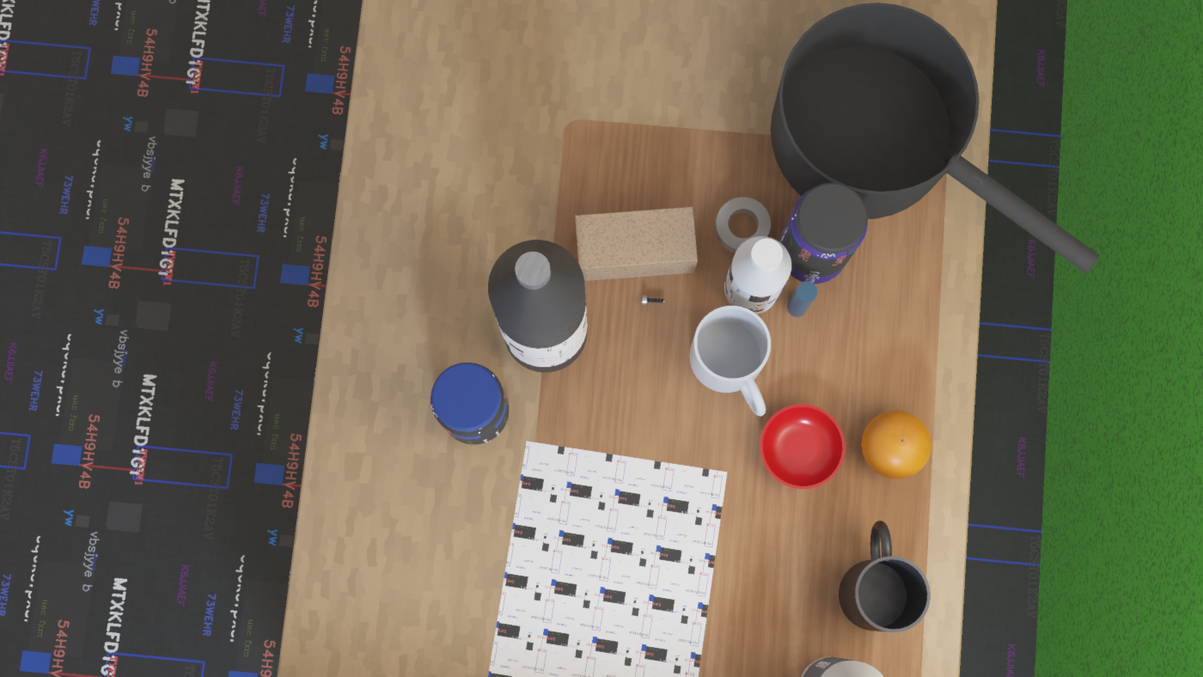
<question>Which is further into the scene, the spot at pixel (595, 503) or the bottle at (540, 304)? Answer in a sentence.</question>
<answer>The spot at pixel (595, 503) is further away.</answer>
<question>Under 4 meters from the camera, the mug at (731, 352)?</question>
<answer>Yes</answer>
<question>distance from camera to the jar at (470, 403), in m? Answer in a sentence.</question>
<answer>It's about 1.55 meters away.</answer>
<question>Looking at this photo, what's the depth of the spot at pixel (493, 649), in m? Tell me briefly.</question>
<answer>Roughly 1.62 meters from the viewpoint.</answer>
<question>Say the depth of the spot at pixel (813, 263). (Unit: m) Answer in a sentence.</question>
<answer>The depth is 1.59 meters.</answer>
